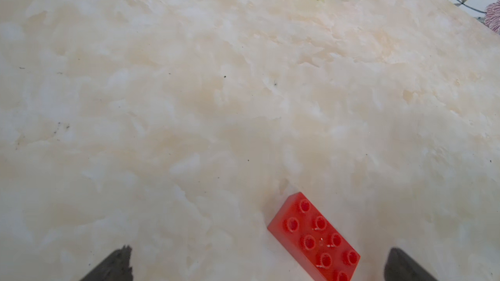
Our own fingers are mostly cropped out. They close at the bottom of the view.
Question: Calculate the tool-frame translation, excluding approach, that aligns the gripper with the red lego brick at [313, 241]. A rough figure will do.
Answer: 4 centimeters right, 7 centimeters down

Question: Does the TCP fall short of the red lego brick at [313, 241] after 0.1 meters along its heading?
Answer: no

